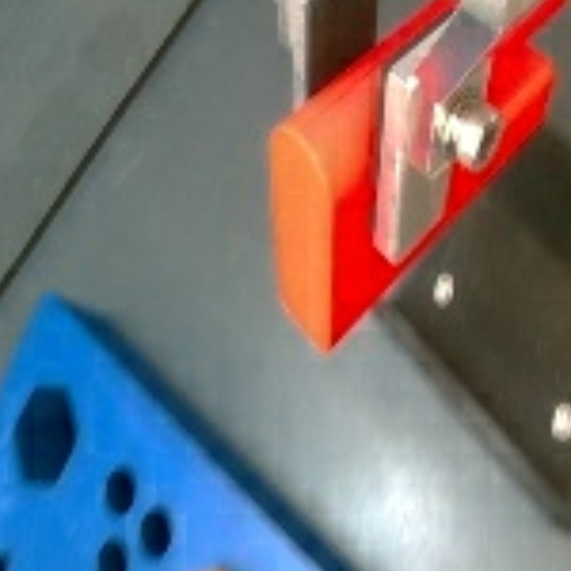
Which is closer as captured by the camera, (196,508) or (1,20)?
(196,508)

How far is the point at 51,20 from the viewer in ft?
1.272

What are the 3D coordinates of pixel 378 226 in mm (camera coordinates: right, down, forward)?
(21, -10, 132)

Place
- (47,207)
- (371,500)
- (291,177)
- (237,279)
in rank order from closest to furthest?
(291,177) → (371,500) → (237,279) → (47,207)

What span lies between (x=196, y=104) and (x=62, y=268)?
0.400ft

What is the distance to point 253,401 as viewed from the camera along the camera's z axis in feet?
1.122

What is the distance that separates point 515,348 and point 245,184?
17.6cm

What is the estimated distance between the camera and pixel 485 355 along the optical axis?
0.293m

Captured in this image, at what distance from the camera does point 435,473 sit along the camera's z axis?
298mm

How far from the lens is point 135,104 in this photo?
1.363ft

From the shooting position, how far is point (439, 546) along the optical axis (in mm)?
291

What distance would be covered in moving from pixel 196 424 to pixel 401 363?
0.113 meters

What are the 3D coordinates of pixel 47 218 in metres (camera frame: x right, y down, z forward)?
(-0.163, -0.034, 0.422)

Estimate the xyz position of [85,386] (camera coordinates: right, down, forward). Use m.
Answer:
(-0.106, 0.041, 0.324)

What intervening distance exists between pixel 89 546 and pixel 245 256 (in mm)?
146

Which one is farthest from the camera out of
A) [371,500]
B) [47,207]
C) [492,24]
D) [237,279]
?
[47,207]

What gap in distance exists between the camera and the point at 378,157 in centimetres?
13.3

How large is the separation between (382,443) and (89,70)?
261 mm

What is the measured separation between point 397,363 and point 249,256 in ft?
0.338

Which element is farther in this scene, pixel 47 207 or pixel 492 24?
pixel 47 207

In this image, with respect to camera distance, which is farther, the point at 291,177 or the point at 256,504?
the point at 256,504

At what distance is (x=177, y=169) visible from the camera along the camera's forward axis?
0.392m

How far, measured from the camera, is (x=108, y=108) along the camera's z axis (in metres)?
0.409
